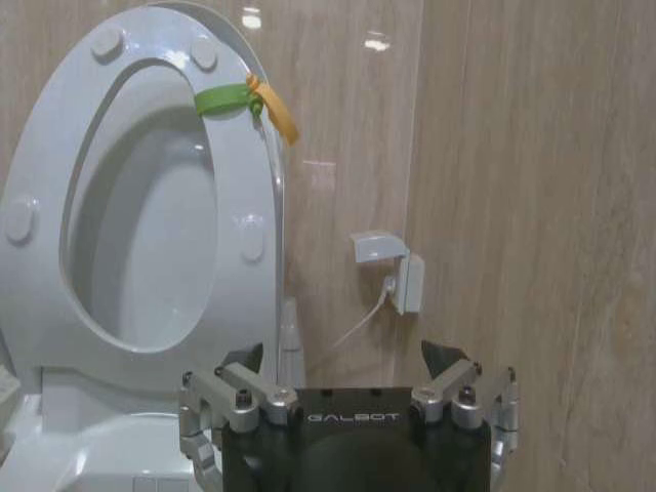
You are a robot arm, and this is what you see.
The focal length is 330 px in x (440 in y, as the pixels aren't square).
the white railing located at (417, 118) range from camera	not found
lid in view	yes
